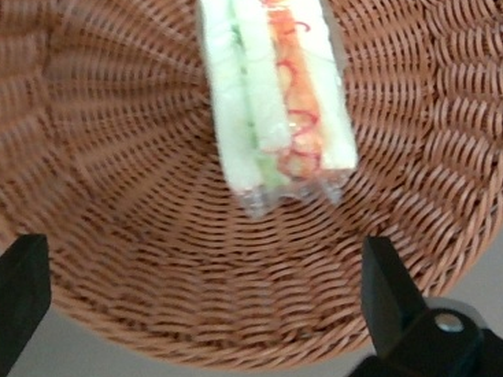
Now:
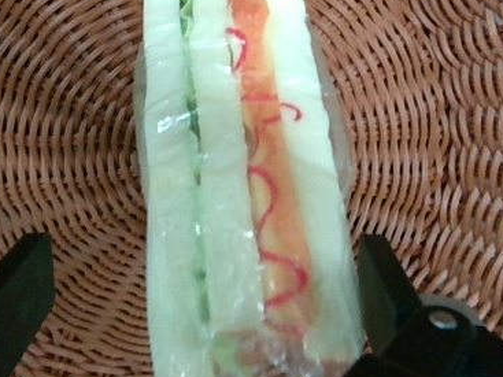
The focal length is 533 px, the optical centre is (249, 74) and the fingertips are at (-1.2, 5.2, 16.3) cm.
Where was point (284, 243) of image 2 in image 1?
[302, 102]
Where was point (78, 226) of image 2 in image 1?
[157, 149]
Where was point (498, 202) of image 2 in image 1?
[474, 104]
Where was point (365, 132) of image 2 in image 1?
[367, 59]
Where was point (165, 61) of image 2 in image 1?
[215, 2]
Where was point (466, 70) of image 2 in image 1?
[441, 5]
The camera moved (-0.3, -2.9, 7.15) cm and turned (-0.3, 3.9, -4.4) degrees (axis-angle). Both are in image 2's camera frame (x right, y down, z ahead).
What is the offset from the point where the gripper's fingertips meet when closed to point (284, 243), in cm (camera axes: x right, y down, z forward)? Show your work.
Same point in image 1: (302, 102)
Lens distortion: small
With the camera's turn undone = (302, 102) rotated by (0.3, -3.9, 4.4) degrees = (263, 102)
Disparity in y = 102 - 243 = -141 px
Pixels from centre = 102 - 74 = 28 px
Depth = (focal length · move down - pixels from centre · move ahead) / disparity = (533 · (-2.9) - 28 · 7.15) / (-141) = (-1545.7 - 200.2) / (-141) = -1745.9 / (-141) = 12.4 cm
Right of the camera = (x - centre x) · depth / focal length = (284 - 249) · 12.4 / 533 = 0.8 cm
Down from the camera = (y - centre y) · depth / focal length = (243 - 74) · 12.4 / 533 = 3.9 cm
Offset = (right, down, depth) - fingertips = (0.8, 3.9, 12.4) - (-1.2, 5.2, 16.3) = (2.0, -1.3, -3.9) cm
Between the fingers? no
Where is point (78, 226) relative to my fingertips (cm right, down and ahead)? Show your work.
Same point in image 1: (157, 149)
Lens distortion: small
With the camera's turn undone = (157, 149) rotated by (0.3, -3.9, 4.4) degrees = (114, 138)
Disparity in y = 138 - 226 = -88 px
Pixels from centre = 138 - 74 = 64 px
Depth = (focal length · move down - pixels from centre · move ahead) / disparity = (533 · (-2.9) - 64 · 7.15) / (-88) = (-1545.7 - 457.6) / (-88) = -2003.3 / (-88) = 22.8 cm
Right of the camera = (x - centre x) · depth / focal length = (78 - 249) · 22.8 / 533 = -7.3 cm
Down from the camera = (y - centre y) · depth / focal length = (226 - 74) · 22.8 / 533 = 6.5 cm
Offset = (right, down, depth) - fingertips = (-7.3, 6.5, 22.8) - (-1.2, 5.2, 16.3) = (-6.1, 1.3, 6.5) cm
Between the fingers? no
